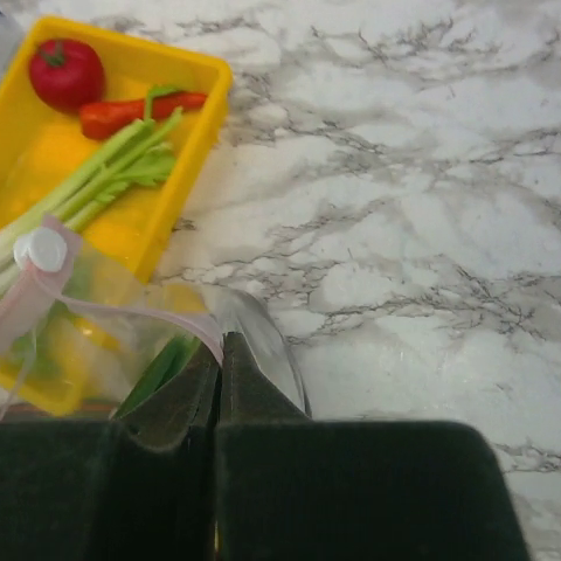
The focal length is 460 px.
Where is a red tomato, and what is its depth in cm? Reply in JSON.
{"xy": [67, 70], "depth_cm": 48.2}
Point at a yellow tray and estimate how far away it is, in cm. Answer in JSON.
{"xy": [25, 146], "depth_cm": 53.6}
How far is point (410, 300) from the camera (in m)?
0.428
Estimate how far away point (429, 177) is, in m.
0.451
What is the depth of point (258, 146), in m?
0.492
